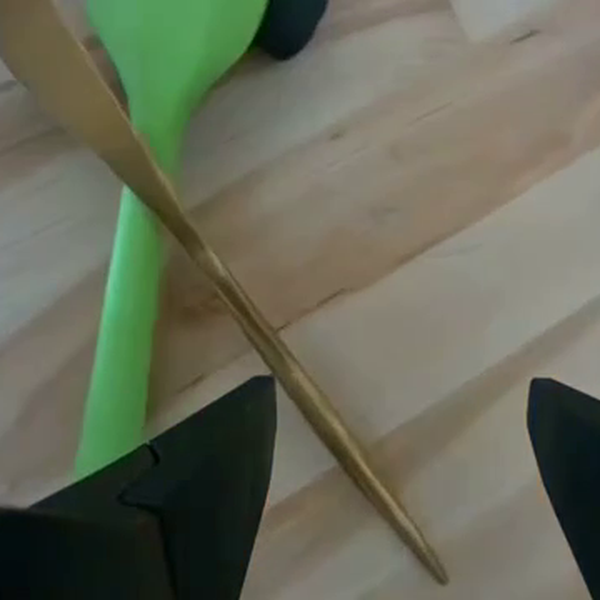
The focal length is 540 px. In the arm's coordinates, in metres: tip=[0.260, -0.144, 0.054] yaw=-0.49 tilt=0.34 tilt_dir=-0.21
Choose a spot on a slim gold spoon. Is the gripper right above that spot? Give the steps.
Slim gold spoon: pixel (235, 300)
Going straight down, the gripper lands at: (337, 333)
Offset right in the image ≈ -0.028 m
Offset up in the image ≈ 0.011 m
Image right, in the arm's axes = (cos(yaw), sin(yaw)) = (cos(-0.49), sin(-0.49)) = (0.882, -0.471)
Image up, in the arm's axes = (-sin(yaw), cos(yaw)) = (0.471, 0.882)
Move = offset right × image right + offset up × image up = -0.028 × (0.882, -0.471) + 0.011 × (0.471, 0.882) = (-0.020, 0.023) m
Target = tip + move = (0.260, -0.144) + (-0.020, 0.023) = (0.240, -0.121) m
Distance to move = √((-0.020)² + 0.023²) = 0.030 m
Lined up (within 0.02 m)? 0.030 ≥ 0.02, so no
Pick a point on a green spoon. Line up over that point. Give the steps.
Green spoon: pixel (142, 250)
Going straight down, the gripper lands at: (337, 333)
Offset right in the image ≈ -0.049 m
Offset up in the image ≈ 0.027 m
Image right, in the arm's axes = (cos(yaw), sin(yaw)) = (cos(-0.49), sin(-0.49)) = (0.882, -0.471)
Image up, in the arm's axes = (-sin(yaw), cos(yaw)) = (0.471, 0.882)
Move = offset right × image right + offset up × image up = -0.049 × (0.882, -0.471) + 0.027 × (0.471, 0.882) = (-0.031, 0.047) m
Target = tip + move = (0.260, -0.144) + (-0.031, 0.047) = (0.229, -0.097) m
Distance to move = √((-0.031)² + 0.047²) = 0.056 m
Lined up already (within 0.02 m)? 0.056 ≥ 0.02, so no
